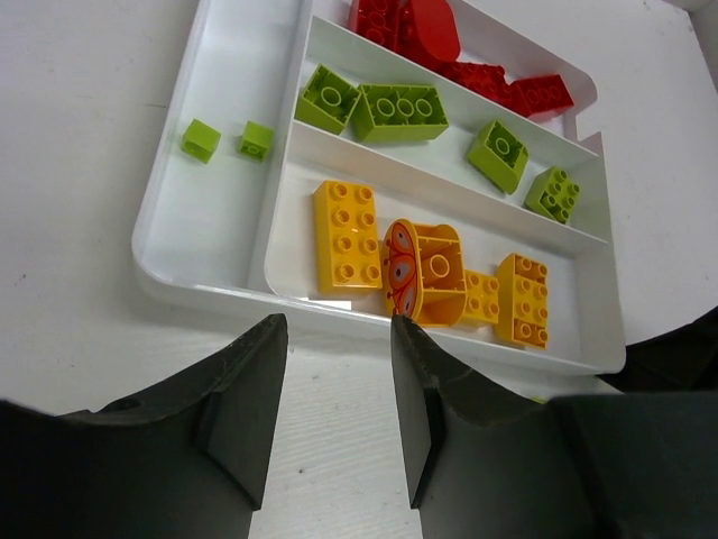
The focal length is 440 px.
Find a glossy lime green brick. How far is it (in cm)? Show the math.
Pixel: (497, 152)
Endpoints: (478, 136), (522, 174)
Apparent span = sqrt((522 - 478)**2 + (174 - 136)**2) = 58 px
True span ~ 4.4 cm
Distance = focal length * true span / apparent span = 440 * 4.4 / 58 = 33.4 cm
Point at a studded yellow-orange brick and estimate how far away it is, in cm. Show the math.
Pixel: (344, 213)
Endpoints: (342, 182), (351, 296)
Apparent span = sqrt((351 - 342)**2 + (296 - 182)**2) = 114 px
True span ~ 6.6 cm
Distance = focal length * true span / apparent span = 440 * 6.6 / 114 = 25.5 cm
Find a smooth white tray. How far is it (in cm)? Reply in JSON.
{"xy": [222, 227], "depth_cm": 24.3}
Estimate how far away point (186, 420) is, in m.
0.064
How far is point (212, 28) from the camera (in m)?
0.272
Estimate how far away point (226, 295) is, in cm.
19.8
